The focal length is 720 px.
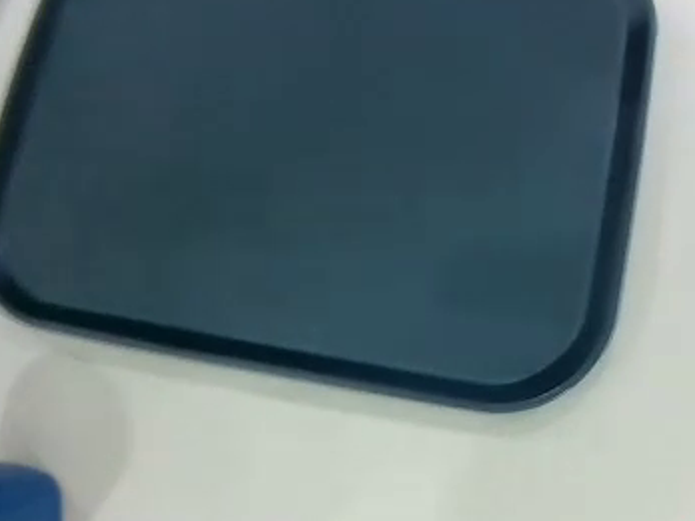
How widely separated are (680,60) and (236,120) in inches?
9.61

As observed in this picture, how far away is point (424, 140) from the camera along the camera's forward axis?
14.32 inches

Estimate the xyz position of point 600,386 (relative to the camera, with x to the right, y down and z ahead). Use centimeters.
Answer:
(12.6, 6.2, 34.2)

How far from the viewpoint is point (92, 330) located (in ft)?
1.157

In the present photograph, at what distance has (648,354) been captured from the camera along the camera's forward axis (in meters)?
0.342

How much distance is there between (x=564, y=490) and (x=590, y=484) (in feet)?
0.046

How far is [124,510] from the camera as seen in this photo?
1.158ft

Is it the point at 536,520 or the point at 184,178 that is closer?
the point at 536,520

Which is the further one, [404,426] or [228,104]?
[228,104]

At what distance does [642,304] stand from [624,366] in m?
0.033

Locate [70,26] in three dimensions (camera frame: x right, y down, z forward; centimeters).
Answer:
(-16.6, -13.9, 39.3)

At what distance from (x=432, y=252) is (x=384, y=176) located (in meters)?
0.046

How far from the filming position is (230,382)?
357mm

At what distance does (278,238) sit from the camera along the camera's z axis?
0.362 metres

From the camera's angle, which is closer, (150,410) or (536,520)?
(536,520)

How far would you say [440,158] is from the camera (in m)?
0.361

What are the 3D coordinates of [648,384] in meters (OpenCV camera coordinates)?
(0.152, 0.062, 0.340)

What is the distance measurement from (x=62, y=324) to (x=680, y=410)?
0.326 meters

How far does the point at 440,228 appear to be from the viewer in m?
0.356

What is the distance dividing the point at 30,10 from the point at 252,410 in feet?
0.912

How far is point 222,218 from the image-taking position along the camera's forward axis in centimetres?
36.7
